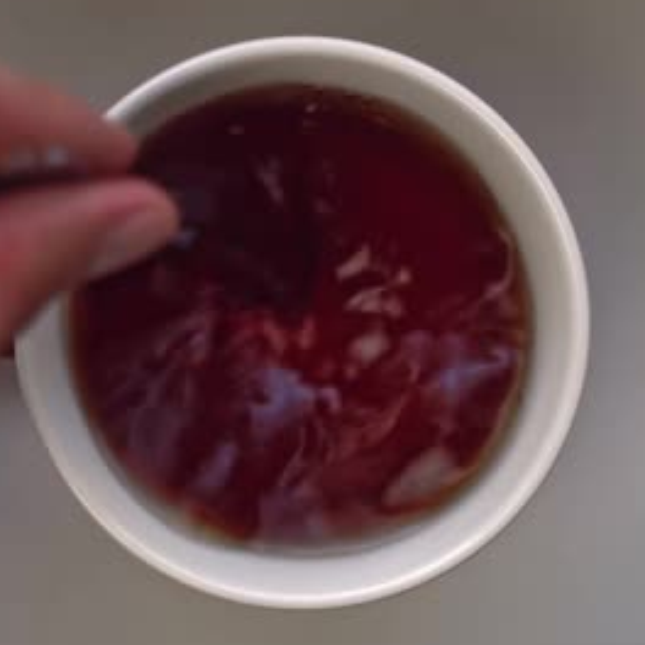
| the mug rim_width | 84 mm. |
| gripper opening for the white mug | 83 mm. |
| the mug rim range from camera | 284 mm. |
